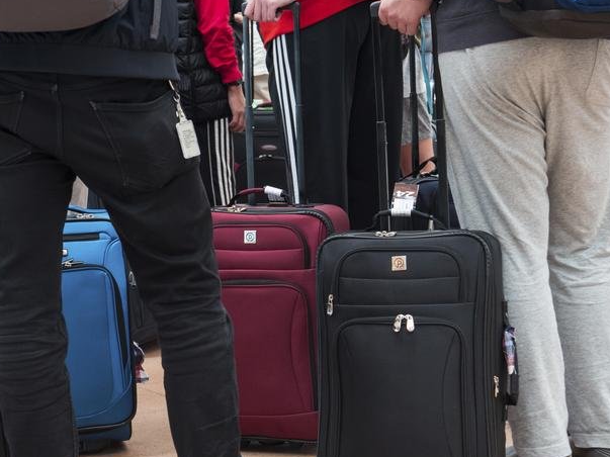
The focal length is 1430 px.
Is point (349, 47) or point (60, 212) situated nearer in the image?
point (60, 212)

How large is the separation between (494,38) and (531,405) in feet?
2.34

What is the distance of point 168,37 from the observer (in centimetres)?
228

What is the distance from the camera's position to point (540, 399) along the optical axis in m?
2.77

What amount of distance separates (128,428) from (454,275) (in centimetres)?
101

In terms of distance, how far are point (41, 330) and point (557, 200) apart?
3.63 ft

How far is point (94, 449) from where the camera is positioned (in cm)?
326

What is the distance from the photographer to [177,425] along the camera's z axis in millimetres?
2387

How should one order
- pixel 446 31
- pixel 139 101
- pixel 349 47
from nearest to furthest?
1. pixel 139 101
2. pixel 446 31
3. pixel 349 47

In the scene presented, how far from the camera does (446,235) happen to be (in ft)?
8.69

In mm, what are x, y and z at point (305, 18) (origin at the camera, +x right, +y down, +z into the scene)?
(0, -503, 3445)

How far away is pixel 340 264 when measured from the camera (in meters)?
2.69

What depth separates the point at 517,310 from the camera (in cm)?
276

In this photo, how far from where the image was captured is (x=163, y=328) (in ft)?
7.81

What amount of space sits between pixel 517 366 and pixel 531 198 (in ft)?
1.07

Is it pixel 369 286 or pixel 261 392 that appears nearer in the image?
pixel 369 286

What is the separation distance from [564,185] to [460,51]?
34cm

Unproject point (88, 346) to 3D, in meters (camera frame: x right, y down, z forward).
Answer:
(-0.49, 0.26, 3.20)

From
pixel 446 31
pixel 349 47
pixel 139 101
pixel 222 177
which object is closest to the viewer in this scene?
pixel 139 101

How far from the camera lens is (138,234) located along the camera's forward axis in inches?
91.2

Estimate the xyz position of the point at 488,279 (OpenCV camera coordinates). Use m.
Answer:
(0.33, 0.09, 2.62)

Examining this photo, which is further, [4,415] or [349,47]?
[349,47]

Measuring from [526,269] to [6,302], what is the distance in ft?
3.39
